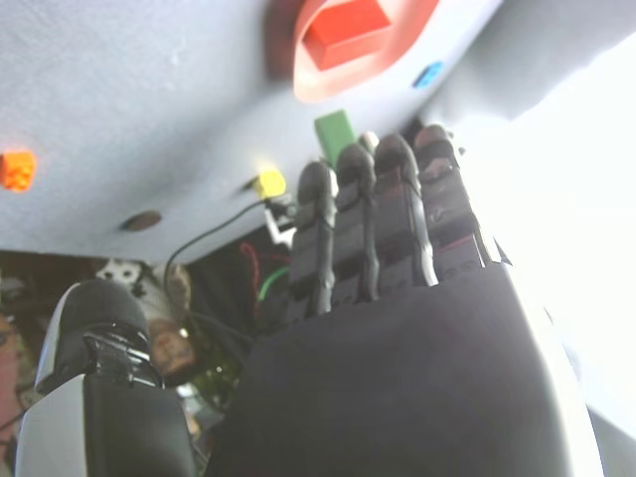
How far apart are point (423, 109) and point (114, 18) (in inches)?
20.79

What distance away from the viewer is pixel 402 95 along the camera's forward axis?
483 mm

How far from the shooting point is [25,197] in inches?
9.98

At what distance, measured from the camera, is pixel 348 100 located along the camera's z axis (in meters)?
0.399

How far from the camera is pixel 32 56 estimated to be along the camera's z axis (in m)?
0.156

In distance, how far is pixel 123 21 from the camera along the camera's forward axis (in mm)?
166

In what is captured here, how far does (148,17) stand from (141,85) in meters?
0.053

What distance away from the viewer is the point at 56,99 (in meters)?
0.187

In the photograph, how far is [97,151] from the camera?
25.0 cm

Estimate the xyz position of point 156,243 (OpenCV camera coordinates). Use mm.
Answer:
(-299, -15, 532)

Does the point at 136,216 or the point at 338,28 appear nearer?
the point at 338,28

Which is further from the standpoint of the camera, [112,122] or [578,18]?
[578,18]

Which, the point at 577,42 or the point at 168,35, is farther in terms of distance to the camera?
the point at 577,42

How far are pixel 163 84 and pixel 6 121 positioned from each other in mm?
91

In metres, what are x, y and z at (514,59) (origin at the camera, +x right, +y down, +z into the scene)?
(0.221, -0.247, 0.412)

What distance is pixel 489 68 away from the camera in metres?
0.449

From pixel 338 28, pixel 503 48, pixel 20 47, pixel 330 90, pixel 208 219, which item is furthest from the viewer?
pixel 208 219

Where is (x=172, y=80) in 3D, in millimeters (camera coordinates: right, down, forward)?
(-115, -118, 223)

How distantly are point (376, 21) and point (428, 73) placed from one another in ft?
0.798

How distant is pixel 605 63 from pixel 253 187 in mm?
457

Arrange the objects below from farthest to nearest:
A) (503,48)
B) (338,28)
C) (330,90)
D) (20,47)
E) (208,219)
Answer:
1. (208,219)
2. (503,48)
3. (330,90)
4. (338,28)
5. (20,47)

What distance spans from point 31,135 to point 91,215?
0.156 meters

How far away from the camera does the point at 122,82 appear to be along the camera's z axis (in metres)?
0.202
